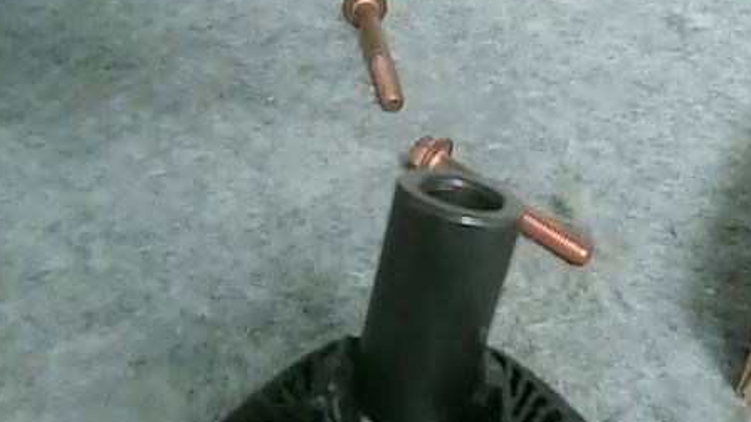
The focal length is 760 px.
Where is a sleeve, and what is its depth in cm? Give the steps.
Position in the image: (434, 293)
Edge pixels: (374, 285), (493, 312)
Apparent size = √((493 − 374)² + (312 − 285)²) = 122 px
True size ≈ 1.8 cm
Depth = focal length × true size ÷ apparent size = 760 × 1.8 ÷ 122 = 11.2 cm
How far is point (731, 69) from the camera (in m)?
0.360
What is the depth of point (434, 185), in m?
0.110
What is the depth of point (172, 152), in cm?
27.7
